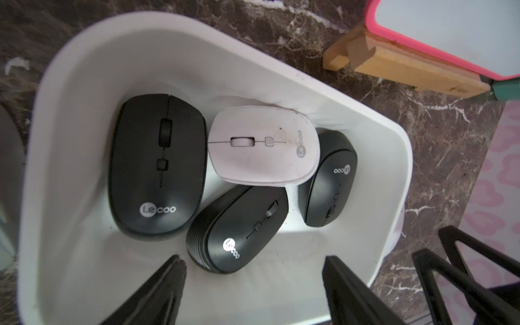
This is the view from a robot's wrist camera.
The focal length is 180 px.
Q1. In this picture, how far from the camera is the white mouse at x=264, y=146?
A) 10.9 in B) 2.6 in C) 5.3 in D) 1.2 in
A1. C

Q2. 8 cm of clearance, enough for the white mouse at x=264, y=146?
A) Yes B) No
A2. A

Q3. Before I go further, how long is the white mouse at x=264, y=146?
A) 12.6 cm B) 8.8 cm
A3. B

